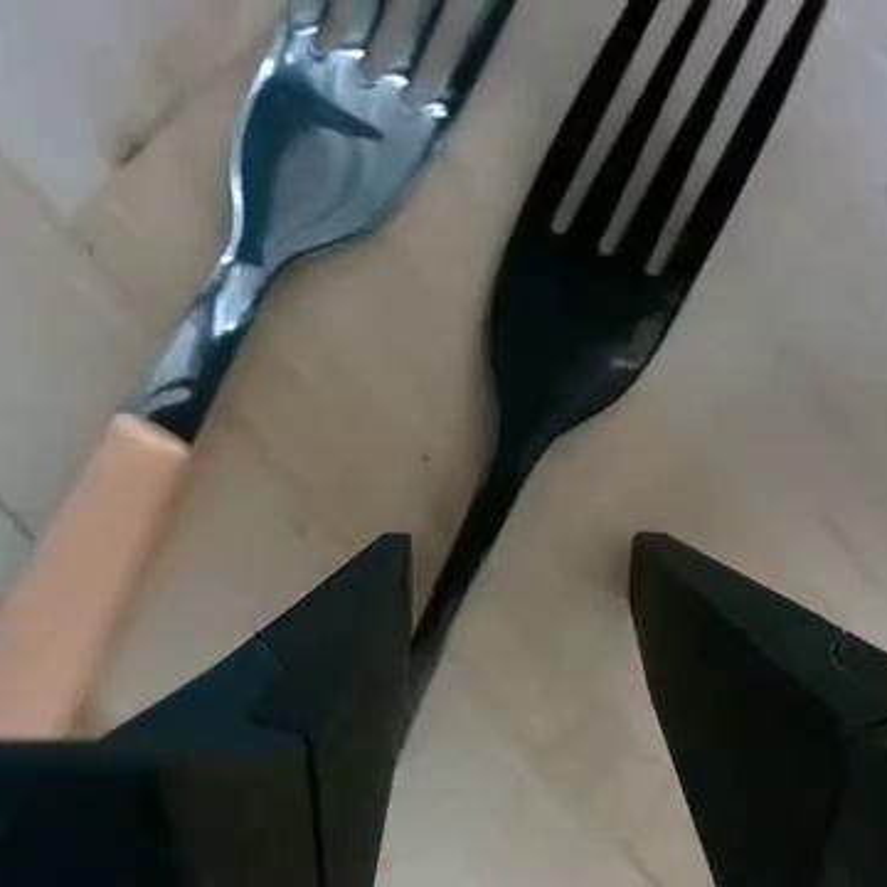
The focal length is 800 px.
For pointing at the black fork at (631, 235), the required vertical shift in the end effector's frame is up.
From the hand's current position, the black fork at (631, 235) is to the right.
